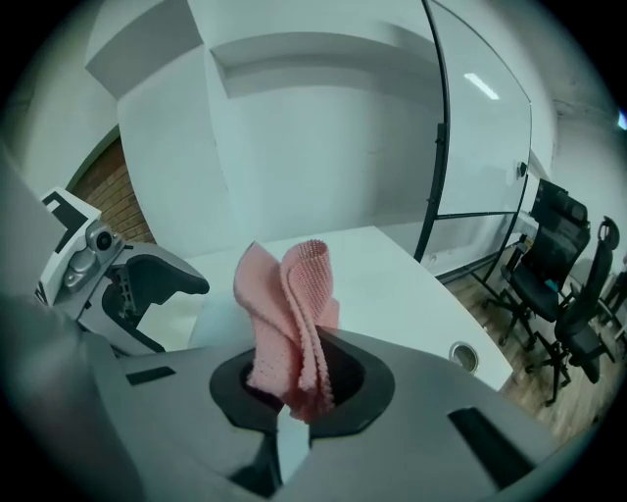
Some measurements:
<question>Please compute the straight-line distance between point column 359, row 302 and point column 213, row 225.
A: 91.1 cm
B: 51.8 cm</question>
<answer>B: 51.8 cm</answer>
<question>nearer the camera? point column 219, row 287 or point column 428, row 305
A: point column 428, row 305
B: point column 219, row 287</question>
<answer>A: point column 428, row 305</answer>
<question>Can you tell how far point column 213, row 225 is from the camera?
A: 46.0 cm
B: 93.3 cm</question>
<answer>A: 46.0 cm</answer>
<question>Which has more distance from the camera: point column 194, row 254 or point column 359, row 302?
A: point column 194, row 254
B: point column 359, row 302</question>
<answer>A: point column 194, row 254</answer>
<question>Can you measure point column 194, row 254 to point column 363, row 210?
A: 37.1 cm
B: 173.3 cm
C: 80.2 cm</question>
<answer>C: 80.2 cm</answer>
